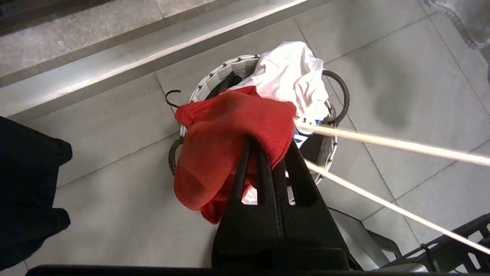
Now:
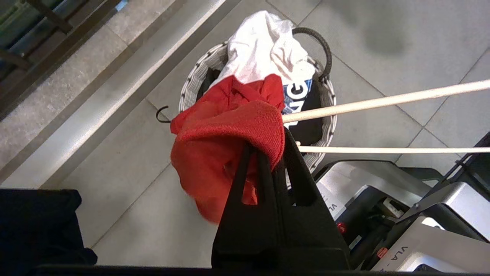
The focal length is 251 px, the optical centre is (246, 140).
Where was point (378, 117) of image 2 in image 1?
[360, 176]
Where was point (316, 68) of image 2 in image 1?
[330, 113]
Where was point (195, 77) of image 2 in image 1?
[217, 75]
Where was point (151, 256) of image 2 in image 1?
[97, 228]
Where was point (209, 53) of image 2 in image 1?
[239, 59]
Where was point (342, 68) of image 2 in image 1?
[346, 120]
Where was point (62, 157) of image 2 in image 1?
[47, 95]
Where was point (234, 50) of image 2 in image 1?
[264, 65]
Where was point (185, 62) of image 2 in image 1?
[206, 55]
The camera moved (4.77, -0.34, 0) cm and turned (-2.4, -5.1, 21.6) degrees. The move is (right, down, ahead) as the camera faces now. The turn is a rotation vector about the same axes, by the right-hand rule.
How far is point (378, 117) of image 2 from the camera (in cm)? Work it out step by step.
In image 1: (360, 176)
Lens distortion: small
With the camera's turn undone = (360, 176) rotated by (2.4, 5.1, -21.6) degrees = (391, 116)
Shift in x = 391 − 378 = 13 px
Pixels from centre = 391 − 246 = 145 px
Depth = (focal length × move right − pixels from centre × move ahead) / shift = (251 × 4.77 − 145 × 0) / 13 = (1197.27 − 0) / 13 = 1197.27 / 13 = 92.1 cm
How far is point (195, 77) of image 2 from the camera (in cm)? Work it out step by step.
In image 1: (217, 75)
Lens distortion: small
With the camera's turn undone = (217, 75) rotated by (2.4, 5.1, -21.6) degrees = (215, 76)
Shift in x = 215 − 195 = 20 px
Pixels from centre = 215 − 246 = -31 px
Depth = (focal length × move right − pixels from centre × move ahead) / shift = (251 × 4.77 − (-31) × 0) / 20 = (1197.27 − 0) / 20 = 1197.27 / 20 = 59.9 cm
